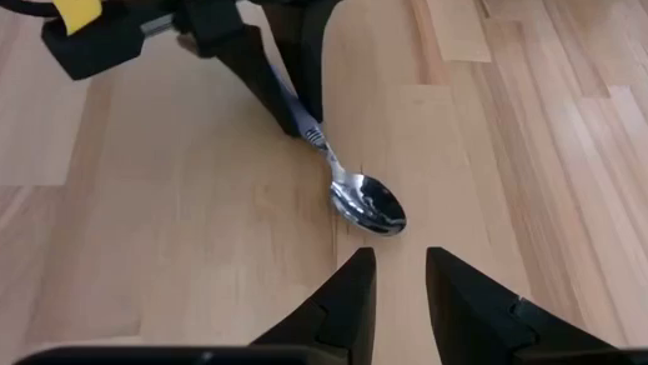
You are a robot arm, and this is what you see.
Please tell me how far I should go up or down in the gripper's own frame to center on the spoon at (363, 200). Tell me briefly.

You'd move 2.6 centimetres down.

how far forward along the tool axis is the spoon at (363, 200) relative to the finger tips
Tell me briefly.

Still 11.1 centimetres.

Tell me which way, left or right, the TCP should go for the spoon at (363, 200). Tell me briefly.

From what I can see, left.

